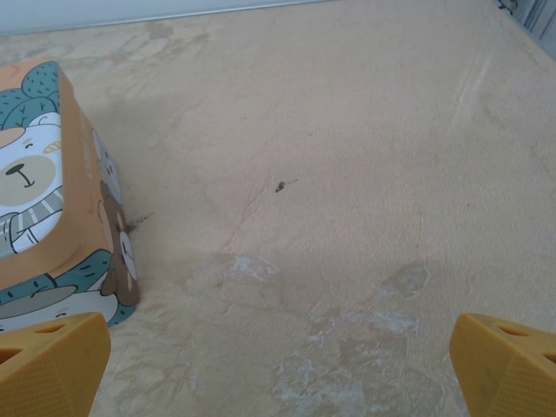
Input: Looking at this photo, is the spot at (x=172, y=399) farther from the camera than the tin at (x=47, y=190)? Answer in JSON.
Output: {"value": true}
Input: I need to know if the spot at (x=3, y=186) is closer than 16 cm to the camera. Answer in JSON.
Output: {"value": true}
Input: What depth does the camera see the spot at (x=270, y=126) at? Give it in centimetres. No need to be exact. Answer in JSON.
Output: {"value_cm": 24}
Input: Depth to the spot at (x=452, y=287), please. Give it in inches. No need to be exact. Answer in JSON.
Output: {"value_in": 6}
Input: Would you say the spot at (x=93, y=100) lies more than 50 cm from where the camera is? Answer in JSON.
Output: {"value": false}
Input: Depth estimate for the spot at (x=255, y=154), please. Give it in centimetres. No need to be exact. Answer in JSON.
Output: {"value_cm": 22}
